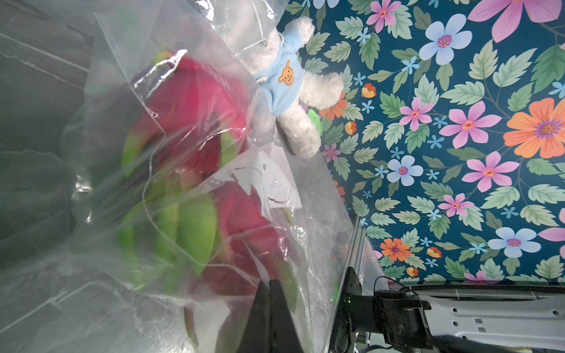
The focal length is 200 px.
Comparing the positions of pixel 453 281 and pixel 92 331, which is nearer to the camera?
pixel 92 331

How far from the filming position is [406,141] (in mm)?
551

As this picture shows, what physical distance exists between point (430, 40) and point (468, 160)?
29.4 centimetres

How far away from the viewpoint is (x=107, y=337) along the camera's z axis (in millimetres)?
158

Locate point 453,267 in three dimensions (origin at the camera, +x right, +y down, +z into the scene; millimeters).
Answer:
(564, 261, 613)

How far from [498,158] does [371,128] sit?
0.290 meters

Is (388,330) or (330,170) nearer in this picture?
(388,330)

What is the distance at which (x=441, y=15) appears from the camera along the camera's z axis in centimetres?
43.3

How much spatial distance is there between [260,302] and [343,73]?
618mm

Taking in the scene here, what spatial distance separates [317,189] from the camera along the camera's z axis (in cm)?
51.7

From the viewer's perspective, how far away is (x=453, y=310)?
0.323 m

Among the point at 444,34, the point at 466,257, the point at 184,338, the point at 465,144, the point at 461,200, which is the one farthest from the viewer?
the point at 466,257

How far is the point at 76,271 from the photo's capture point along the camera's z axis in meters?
0.156

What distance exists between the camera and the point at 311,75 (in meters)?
0.430

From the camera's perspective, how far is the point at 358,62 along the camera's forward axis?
1.759 ft

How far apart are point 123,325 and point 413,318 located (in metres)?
0.412

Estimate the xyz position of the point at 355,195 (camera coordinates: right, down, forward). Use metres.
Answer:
(0.286, 0.057, 0.681)
